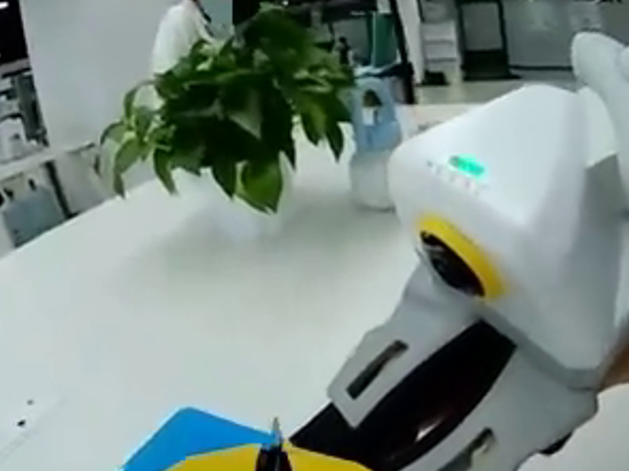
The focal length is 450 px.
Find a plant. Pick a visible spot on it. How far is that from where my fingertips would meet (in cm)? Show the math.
Where the fingertips would meet: pixel (289, 434), depth ≈ 11.6 cm
Plant: pixel (222, 114), depth ≈ 56.5 cm
Forward = object depth - fingertip depth = 56.5 - 11.6 = 44.9 cm
Right of the fingertips ≈ -7.3 cm
Down from the fingertips ≈ -20.2 cm
Total distance = √(forward² + right² + down²) = √(44.9² + (-7.3)² + (-20.2)²) = 49.8 cm
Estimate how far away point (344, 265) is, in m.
0.574
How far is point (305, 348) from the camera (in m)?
0.433
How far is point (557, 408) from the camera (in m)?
0.101
